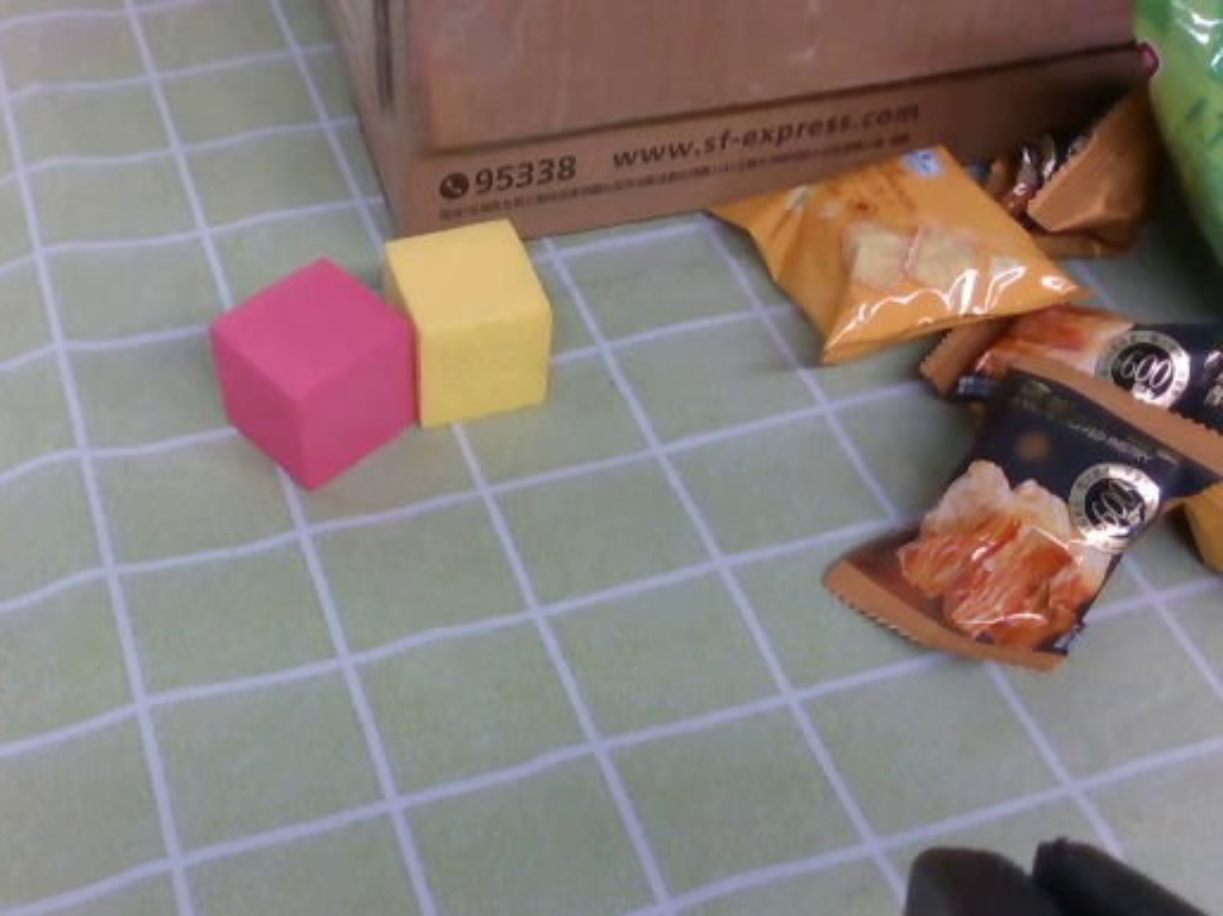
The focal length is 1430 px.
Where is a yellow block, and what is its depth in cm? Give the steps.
Pixel: (469, 291)
Edges: (454, 231), (490, 413)
Apparent span = sqrt((490 - 454)^2 + (413 - 231)^2) = 186 px
Real span: about 4.9 cm
Depth = focal length * real span / apparent span = 1430 * 4.9 / 186 = 37.7 cm
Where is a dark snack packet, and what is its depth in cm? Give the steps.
Pixel: (1071, 469)
Edges: (921, 643), (1131, 400)
Apparent span = sqrt((1131 - 921)^2 + (643 - 400)^2) = 321 px
Real span: about 8.3 cm
Depth = focal length * real span / apparent span = 1430 * 8.3 / 321 = 37.0 cm
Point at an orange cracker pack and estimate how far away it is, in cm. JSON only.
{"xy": [893, 251], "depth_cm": 40.1}
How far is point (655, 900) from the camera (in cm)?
31.3
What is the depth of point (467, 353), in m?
0.376
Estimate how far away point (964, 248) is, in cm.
39.7
